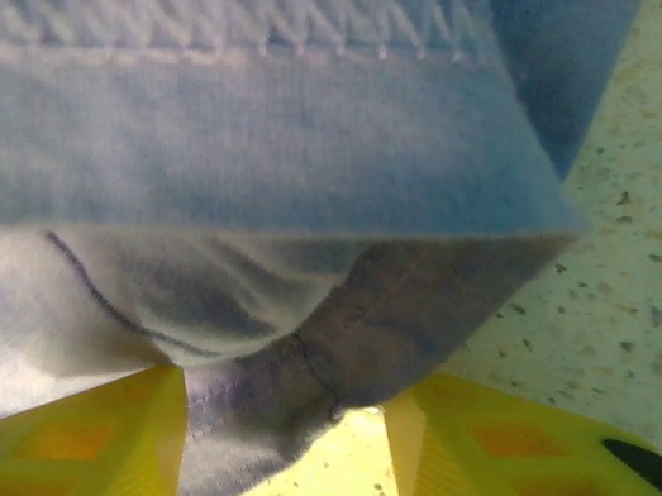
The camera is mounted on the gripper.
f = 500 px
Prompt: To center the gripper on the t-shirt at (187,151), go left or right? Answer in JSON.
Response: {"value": "left"}

